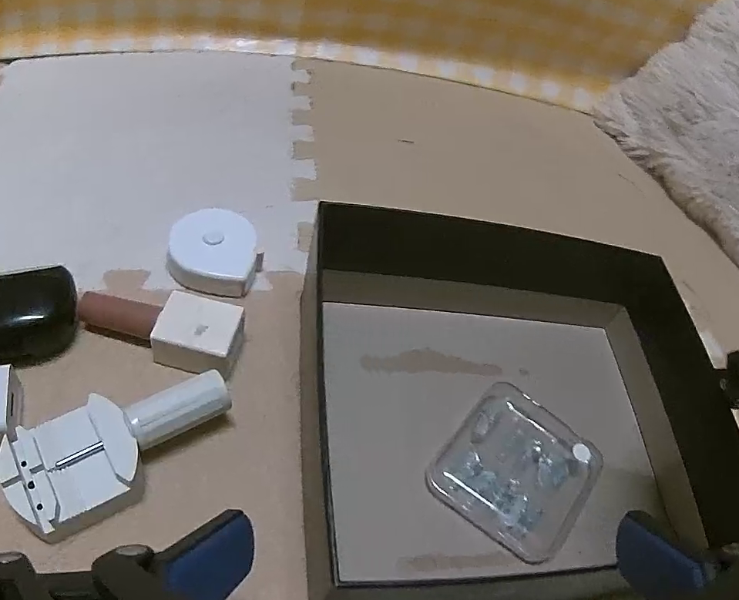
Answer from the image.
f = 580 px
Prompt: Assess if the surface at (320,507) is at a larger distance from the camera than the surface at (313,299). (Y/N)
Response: N

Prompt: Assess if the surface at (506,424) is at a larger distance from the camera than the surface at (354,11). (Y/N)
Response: N

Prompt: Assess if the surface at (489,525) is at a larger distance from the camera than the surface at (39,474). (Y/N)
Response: Y

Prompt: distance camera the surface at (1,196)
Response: Somewhere near 12.8 inches.

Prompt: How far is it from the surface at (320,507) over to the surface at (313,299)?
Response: They're about 3.5 inches apart.

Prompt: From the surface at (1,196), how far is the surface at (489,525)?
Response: Just about 14.1 inches.

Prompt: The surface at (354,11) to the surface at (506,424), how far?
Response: Roughly 15.5 inches.

